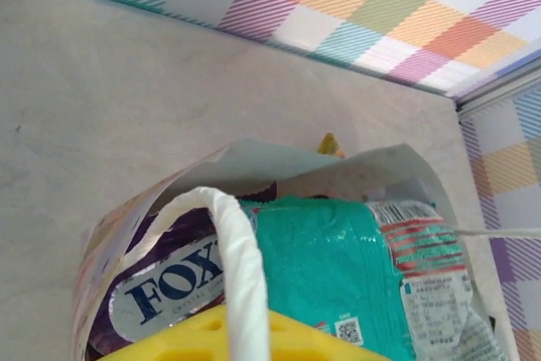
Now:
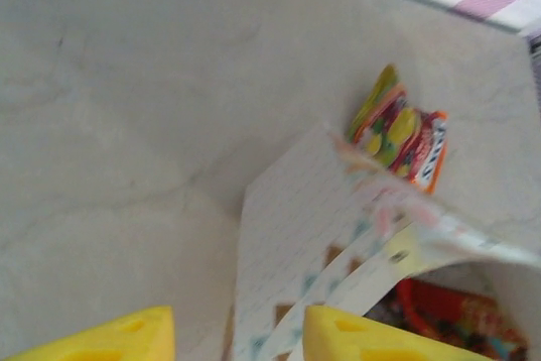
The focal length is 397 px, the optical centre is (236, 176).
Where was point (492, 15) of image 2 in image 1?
[420, 80]
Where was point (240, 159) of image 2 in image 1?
hidden
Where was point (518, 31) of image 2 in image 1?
[444, 93]
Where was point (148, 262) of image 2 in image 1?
hidden
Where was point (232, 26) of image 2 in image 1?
[182, 104]
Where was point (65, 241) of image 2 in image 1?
[20, 324]
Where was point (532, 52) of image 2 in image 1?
[458, 111]
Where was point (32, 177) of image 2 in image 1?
out of view
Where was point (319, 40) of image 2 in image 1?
[265, 112]
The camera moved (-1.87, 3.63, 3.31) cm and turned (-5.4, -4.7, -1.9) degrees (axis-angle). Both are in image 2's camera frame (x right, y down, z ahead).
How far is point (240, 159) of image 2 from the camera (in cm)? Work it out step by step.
In image 1: hidden, so can't triangulate
Estimated depth ≈ 44.6 cm
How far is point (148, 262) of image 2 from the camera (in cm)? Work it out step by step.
In image 1: hidden, so can't triangulate
Estimated depth ≈ 38.2 cm
